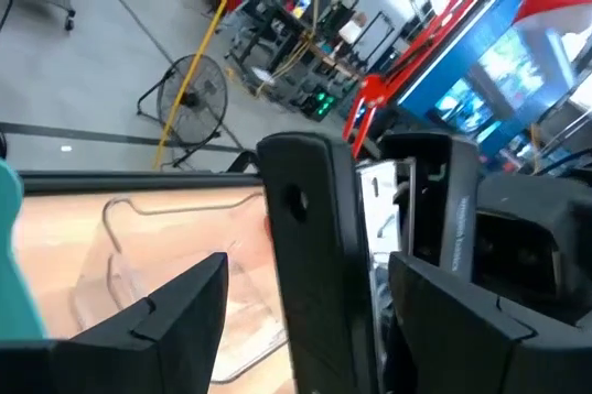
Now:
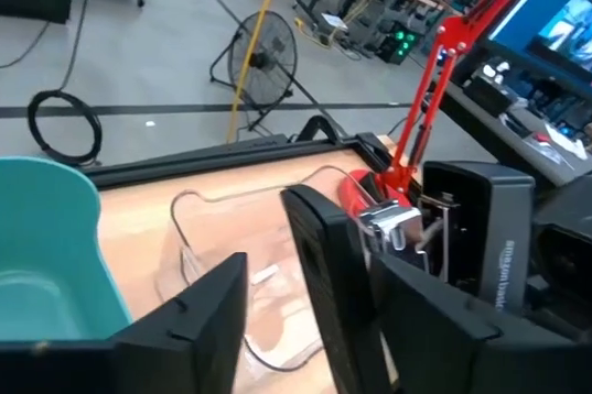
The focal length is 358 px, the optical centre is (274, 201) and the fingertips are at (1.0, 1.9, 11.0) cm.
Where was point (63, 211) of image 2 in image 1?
out of view
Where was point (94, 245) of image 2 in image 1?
[7, 246]
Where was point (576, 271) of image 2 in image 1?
[493, 250]
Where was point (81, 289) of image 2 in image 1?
out of view
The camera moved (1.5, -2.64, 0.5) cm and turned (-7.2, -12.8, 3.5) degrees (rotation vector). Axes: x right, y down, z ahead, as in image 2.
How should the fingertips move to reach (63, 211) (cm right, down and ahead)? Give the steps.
In image 1: out of view, so can't triangulate
Depth ≈ 26.8 cm
Right of the camera = (x − centre x) × depth / focal length = (63 − 274) × 26.8 / 358 = -15.8 cm
Down from the camera = (y − centre y) × depth / focal length = (211 − 201) × 26.8 / 358 = 0.7 cm
From the fingertips = (right, down, depth) − fingertips = (-15.8, 0.7, 26.8) − (1.0, 1.9, 11.0) = (-16.8, -1.2, 15.8) cm
Is that point where the fingertips would close? no
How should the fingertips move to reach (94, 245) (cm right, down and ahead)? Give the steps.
In image 1: (7, 246)
Lens distortion: small
Corrected for the turn = (7, 246) rotated by (7.2, 12.8, -3.5) degrees = (118, 210)
Shift in y = 210 − 245 = -35 px
Pixels from centre = 210 − 201 = 9 px
Depth = (focal length × move down − pixels from centre × move ahead) / shift = (358 × (-2.64) − 9 × 0.5) / (-35) = (-945.12 − 4.5) / (-35) = -949.62 / (-35) = 27.1 cm
Right of the camera = (x − centre x) × depth / focal length = (94 − 274) × 27.1 / 358 = -13.6 cm
Down from the camera = (y − centre y) × depth / focal length = (245 − 201) × 27.1 / 358 = 3.3 cm
From the fingertips = (right, down, depth) − fingertips = (-13.6, 3.3, 27.1) − (1.0, 1.9, 11.0) = (-14.6, 1.4, 16.1) cm
Is that point where the fingertips would close? no
